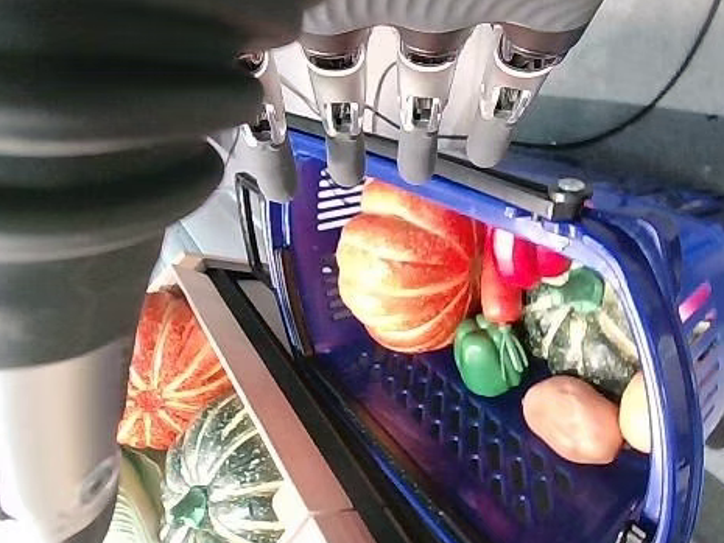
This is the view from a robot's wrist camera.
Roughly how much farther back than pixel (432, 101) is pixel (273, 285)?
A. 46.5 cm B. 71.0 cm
A. 46.5 cm
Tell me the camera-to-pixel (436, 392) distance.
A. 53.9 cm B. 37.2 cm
A. 53.9 cm
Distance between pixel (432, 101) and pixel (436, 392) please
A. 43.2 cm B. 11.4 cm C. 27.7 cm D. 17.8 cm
A. 43.2 cm
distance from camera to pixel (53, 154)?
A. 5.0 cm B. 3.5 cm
A. 5.0 cm
